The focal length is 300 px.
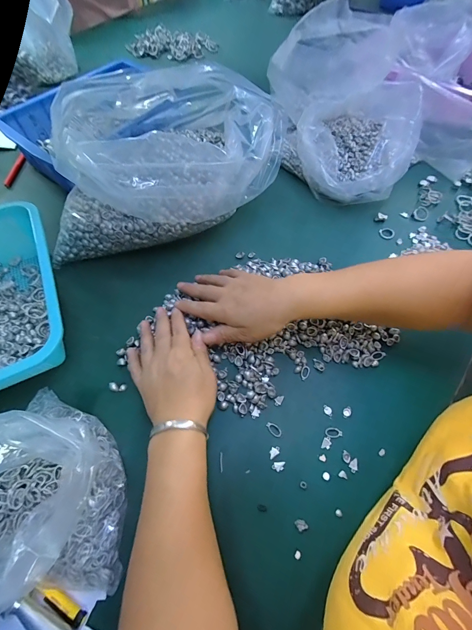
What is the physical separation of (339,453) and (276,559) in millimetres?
113

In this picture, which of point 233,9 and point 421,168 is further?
point 233,9

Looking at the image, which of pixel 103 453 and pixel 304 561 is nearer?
pixel 304 561

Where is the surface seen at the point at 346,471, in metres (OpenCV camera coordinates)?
(0.114, 0.160, 0.312)

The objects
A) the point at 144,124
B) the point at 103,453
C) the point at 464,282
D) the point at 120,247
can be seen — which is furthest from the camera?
the point at 144,124

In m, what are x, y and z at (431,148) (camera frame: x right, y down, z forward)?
(0.353, -0.301, 0.526)

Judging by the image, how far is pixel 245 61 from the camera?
3.523ft

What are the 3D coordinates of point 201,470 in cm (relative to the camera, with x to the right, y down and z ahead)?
(-3.1, 14.0, 27.3)

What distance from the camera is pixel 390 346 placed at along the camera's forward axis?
0.374 meters

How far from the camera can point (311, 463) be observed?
316mm

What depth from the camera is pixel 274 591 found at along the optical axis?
270 mm

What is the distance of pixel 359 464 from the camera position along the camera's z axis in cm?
31.5

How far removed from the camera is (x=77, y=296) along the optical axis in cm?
42.0

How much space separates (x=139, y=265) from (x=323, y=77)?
520 mm

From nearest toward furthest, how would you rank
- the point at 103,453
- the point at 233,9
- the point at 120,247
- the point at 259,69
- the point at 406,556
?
the point at 406,556, the point at 103,453, the point at 120,247, the point at 233,9, the point at 259,69

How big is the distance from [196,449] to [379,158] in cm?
49.9

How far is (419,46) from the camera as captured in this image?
0.531 meters

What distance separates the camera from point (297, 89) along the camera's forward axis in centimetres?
57.5

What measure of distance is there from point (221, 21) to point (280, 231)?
3.420 feet

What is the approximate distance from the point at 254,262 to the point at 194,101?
250mm

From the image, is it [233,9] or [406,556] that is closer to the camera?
[406,556]

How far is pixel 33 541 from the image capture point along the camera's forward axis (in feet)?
0.831

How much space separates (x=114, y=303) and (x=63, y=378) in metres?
0.114
